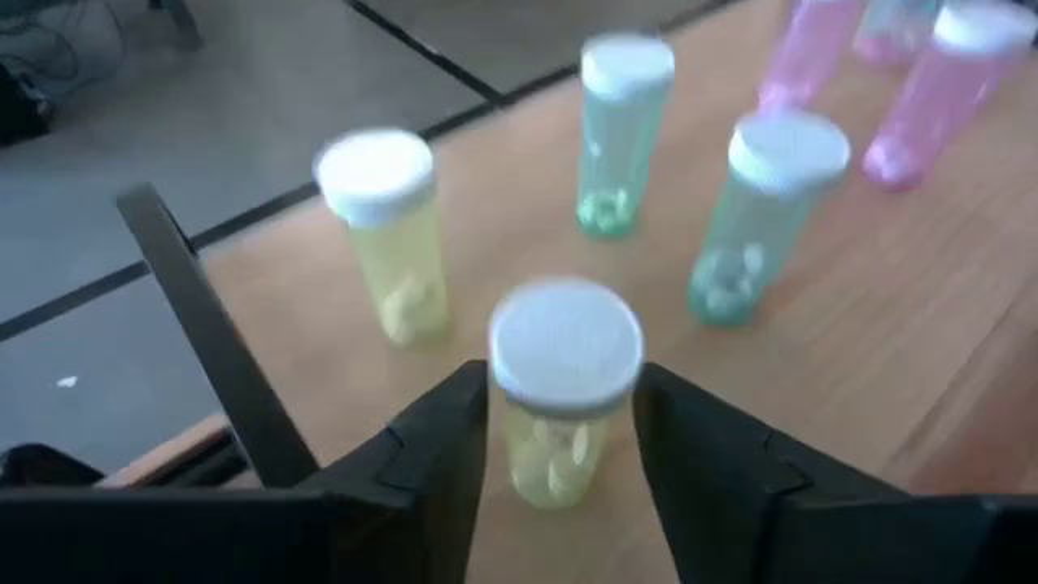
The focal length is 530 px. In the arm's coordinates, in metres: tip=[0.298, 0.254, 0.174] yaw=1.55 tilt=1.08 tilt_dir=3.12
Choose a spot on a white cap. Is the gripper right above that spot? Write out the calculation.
White cap: pixel (565, 390)
Spot straight below the gripper: (571, 387)
Error right in the image ≈ -0.003 m
Error up in the image ≈ -0.013 m
Image right, in the arm's axes = (cos(yaw), sin(yaw)) = (cos(1.55), sin(1.55)) = (0.021, 1.000)
Image up, in the arm's axes = (-sin(yaw), cos(yaw)) = (-1.000, 0.021)
Move = error right * image right + error up * image up = -0.003 * (0.021, 1.000) + (-0.013) * (-1.000, 0.021) = (0.013, -0.003) m
Target = tip + move = (0.298, 0.254) + (0.013, -0.003) = (0.311, 0.251) m
Distance to move = sqrt(0.013^2 + (-0.003)^2) = 0.013 m
Lined up (within 0.02 m)? 0.013 < 0.02, so yes
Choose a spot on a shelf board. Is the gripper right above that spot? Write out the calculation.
Shelf board: pixel (878, 325)
Spot straight below the gripper: (571, 387)
Error right in the image ≈ 0.104 m
Error up in the image ≈ 0.045 m
Image right, in the arm's axes = (cos(yaw), sin(yaw)) = (cos(1.55), sin(1.55)) = (0.021, 1.000)
Image up, in the arm's axes = (-sin(yaw), cos(yaw)) = (-1.000, 0.021)
Move = error right * image right + error up * image up = 0.104 * (0.021, 1.000) + 0.045 * (-1.000, 0.021) = (-0.043, 0.105) m
Target = tip + move = (0.298, 0.254) + (-0.043, 0.105) = (0.255, 0.359) m
Distance to move = sqrt((-0.043)^2 + 0.105^2) = 0.113 m
Lined up (within 0.02 m)? 0.113 >= 0.02, so no
